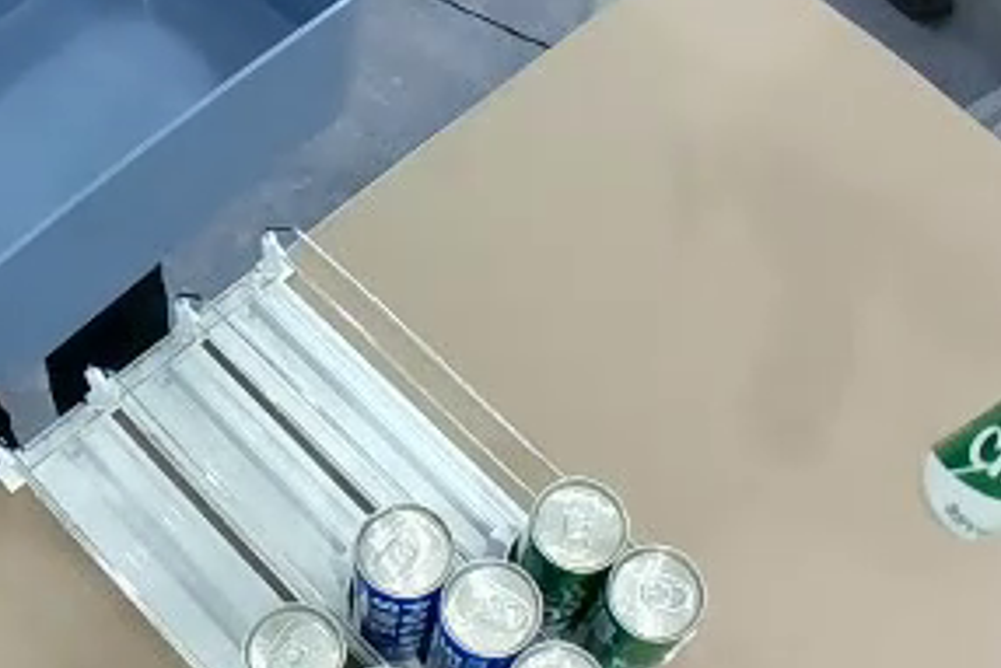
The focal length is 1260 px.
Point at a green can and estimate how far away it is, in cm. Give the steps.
Pixel: (575, 536)
Edges: (526, 530), (605, 575)
Size in the image = √((605 − 526)² + (575 − 530)²) = 91 px
Physical size ≈ 4.7 cm
Depth = focal length × physical size / size in the image = 1260 × 4.7 / 91 = 65.1 cm
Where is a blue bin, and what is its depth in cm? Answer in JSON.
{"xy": [92, 54], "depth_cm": 66.7}
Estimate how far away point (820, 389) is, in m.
0.825
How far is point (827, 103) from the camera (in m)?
0.933
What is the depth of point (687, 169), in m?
0.900
